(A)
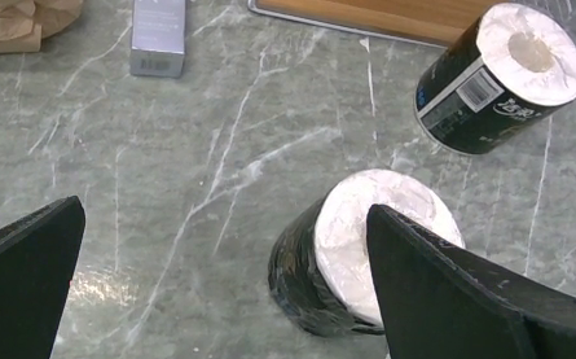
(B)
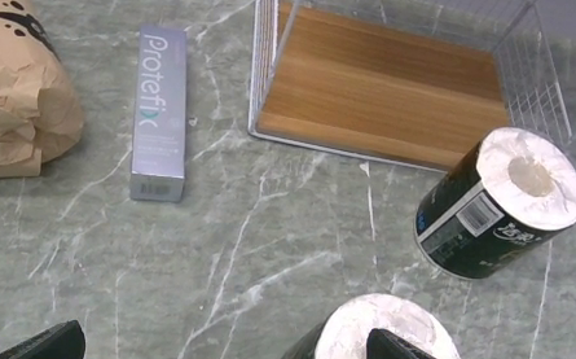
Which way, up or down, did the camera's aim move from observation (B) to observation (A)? down
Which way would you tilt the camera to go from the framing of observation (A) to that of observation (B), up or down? up
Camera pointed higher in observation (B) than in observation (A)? yes
